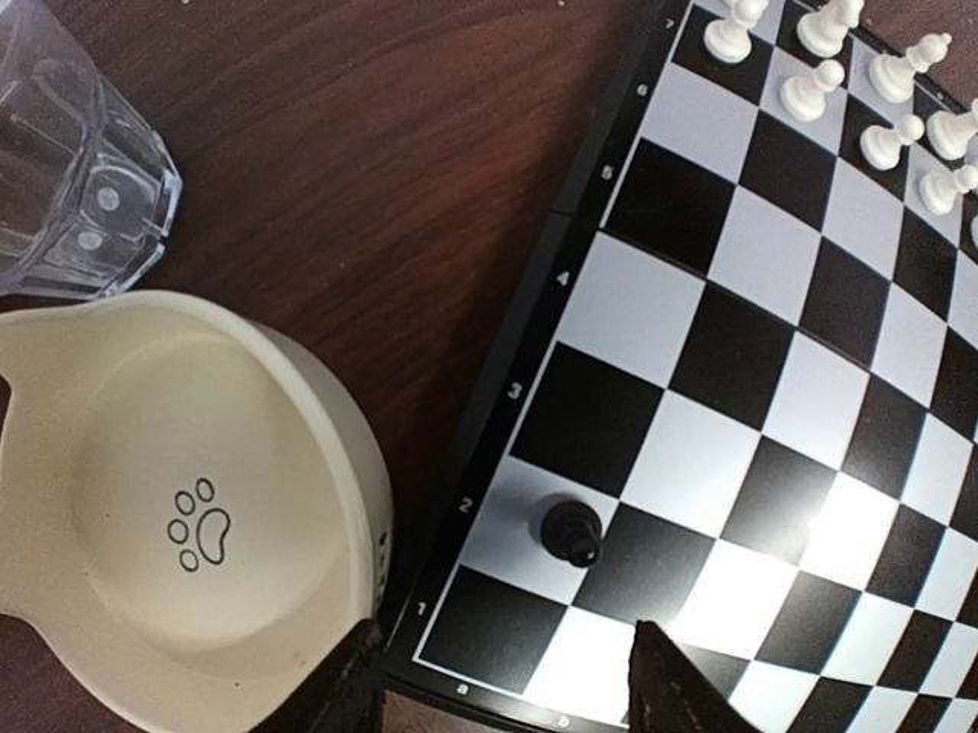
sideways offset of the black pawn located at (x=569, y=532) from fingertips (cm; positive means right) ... 1.5
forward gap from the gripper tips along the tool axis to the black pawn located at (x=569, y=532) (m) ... 0.032
